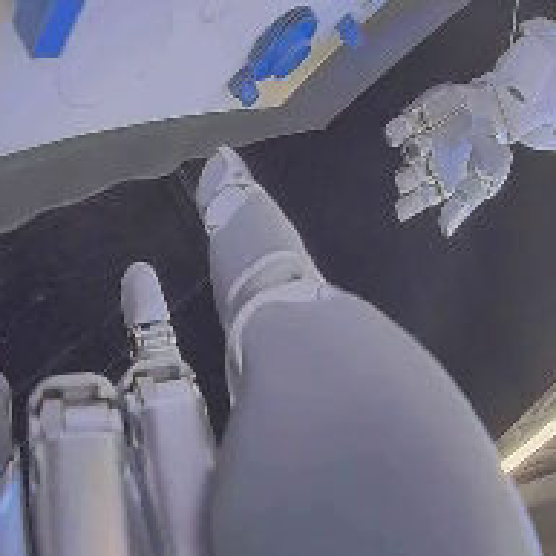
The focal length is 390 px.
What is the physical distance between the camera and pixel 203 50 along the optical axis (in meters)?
0.226

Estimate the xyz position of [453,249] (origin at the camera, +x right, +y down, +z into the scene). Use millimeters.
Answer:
(526, -79, 1106)

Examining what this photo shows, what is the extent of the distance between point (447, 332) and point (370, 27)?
3.017 feet

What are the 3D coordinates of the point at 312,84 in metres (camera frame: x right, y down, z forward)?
(0.046, -0.203, 0.491)

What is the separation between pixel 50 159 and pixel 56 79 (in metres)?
0.072

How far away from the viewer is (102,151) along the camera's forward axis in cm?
25.0

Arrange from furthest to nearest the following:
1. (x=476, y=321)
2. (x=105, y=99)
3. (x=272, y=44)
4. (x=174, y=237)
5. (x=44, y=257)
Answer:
(x=476, y=321) > (x=174, y=237) > (x=44, y=257) > (x=272, y=44) > (x=105, y=99)

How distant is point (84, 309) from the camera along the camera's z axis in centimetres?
68.7

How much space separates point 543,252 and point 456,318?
35.5cm

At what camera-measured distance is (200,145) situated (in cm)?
39.4

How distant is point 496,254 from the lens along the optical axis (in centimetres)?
111.4

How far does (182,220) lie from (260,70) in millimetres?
618

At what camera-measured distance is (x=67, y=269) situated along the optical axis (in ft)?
2.168

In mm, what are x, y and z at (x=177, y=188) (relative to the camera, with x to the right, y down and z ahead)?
(-226, -166, 862)

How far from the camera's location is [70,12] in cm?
9.5

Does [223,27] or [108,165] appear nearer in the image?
[223,27]

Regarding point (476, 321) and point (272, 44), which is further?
point (476, 321)

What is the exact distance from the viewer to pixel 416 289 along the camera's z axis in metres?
1.128

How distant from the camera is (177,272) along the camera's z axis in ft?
2.791

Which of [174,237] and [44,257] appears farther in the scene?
[174,237]

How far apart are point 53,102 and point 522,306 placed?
4.423 feet

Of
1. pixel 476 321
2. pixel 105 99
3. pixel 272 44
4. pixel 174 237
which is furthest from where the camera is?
pixel 476 321

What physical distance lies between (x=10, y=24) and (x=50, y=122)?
0.067 meters
